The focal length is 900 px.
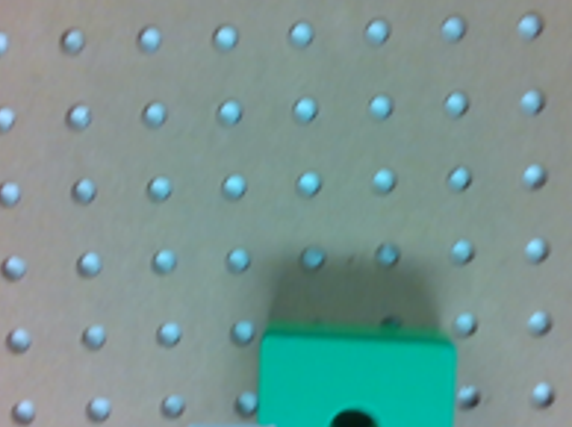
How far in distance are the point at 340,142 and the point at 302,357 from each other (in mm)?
74

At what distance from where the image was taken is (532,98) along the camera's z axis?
0.298m

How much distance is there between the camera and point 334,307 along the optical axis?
0.306 m

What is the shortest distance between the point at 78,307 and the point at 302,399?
0.086m

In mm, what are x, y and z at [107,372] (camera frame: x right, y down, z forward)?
(-61, 54, 311)

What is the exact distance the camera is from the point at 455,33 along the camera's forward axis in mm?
298

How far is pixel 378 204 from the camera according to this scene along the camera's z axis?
30.3 cm

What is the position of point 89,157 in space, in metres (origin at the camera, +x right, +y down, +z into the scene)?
(-0.065, -0.019, 0.306)

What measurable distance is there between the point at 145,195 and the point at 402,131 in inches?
3.50

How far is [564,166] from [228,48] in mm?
119

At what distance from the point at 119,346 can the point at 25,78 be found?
0.095 m

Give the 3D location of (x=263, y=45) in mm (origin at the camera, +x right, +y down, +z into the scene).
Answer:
(-7, -56, 301)

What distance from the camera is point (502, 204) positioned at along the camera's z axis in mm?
301

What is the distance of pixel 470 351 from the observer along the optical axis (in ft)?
1.000

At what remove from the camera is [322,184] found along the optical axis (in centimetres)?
30.3

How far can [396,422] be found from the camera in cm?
27.6

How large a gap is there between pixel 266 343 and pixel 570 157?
0.119 m

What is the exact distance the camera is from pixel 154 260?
30.8 centimetres
